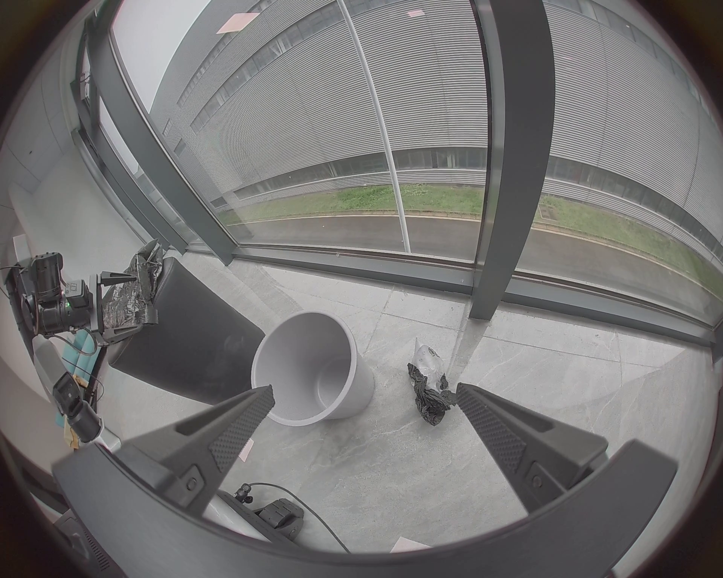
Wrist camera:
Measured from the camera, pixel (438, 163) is 36.3 cm away.
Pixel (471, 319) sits 50.3 cm from the camera.
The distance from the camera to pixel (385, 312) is 60.8 cm.
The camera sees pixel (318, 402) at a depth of 48.7 cm.
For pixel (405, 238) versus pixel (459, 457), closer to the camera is pixel (459, 457).
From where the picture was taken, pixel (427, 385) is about 38.9 cm away.
